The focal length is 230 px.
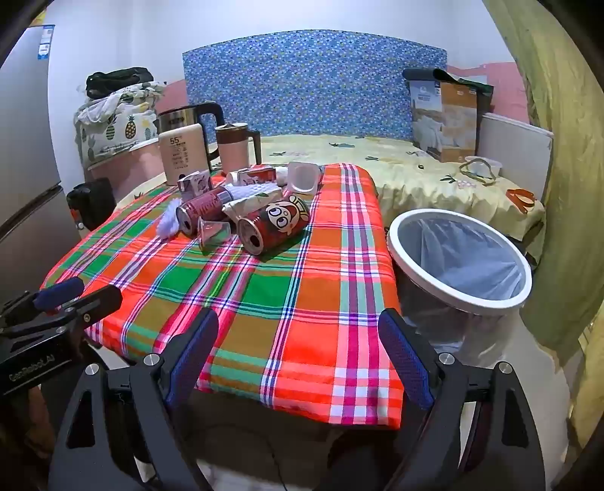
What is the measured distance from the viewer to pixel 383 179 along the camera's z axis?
0.711 meters

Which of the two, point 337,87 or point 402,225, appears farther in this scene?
point 337,87

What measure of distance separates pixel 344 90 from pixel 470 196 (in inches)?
44.52

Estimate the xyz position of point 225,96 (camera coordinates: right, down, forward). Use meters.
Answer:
(-0.497, -1.097, 1.337)

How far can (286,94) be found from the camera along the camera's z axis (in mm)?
1322

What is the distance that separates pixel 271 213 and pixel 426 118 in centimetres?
141.2

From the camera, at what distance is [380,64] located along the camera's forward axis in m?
1.118

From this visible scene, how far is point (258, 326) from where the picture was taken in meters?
0.191

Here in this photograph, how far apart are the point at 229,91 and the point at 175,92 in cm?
40.8

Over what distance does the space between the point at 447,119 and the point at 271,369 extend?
56.28 inches

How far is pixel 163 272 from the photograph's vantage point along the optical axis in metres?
0.254

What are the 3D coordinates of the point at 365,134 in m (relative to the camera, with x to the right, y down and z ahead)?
(0.495, -0.820, 1.436)

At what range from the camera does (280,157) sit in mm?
1028

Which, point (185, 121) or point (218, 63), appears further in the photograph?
point (218, 63)

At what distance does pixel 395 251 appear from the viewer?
26.9cm

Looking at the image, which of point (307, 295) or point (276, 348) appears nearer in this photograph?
point (276, 348)

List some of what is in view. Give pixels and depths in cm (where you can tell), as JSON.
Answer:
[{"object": "bed", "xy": [415, 178], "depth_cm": 73.5}, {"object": "clear plastic cup", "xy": [302, 178]}, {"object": "small drink carton", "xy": [194, 185], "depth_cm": 34.9}, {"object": "fridge", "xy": [26, 170]}, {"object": "electric kettle", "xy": [181, 151], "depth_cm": 52.3}, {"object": "box", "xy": [446, 121], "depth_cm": 94.7}]

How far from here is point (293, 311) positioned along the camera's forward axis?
205 millimetres
